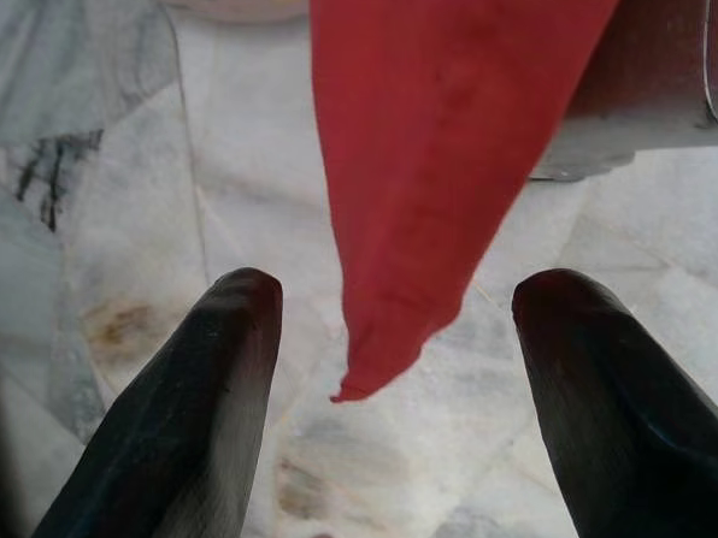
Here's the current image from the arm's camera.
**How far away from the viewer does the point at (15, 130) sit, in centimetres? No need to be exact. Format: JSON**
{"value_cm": 80}

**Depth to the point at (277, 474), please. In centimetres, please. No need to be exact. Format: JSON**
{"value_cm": 78}

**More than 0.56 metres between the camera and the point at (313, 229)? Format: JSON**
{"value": true}

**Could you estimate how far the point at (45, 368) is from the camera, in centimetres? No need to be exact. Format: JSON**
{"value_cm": 86}

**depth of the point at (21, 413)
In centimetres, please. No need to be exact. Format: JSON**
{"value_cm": 88}

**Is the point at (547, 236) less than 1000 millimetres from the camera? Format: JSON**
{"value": true}

